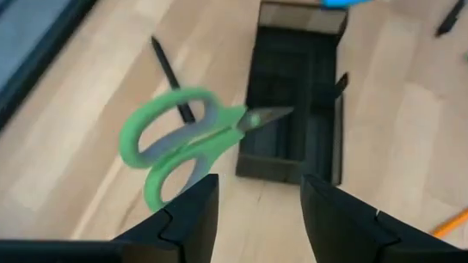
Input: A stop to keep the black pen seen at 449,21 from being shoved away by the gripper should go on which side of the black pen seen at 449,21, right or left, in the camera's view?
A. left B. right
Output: B
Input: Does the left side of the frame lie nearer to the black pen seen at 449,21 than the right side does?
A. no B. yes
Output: A
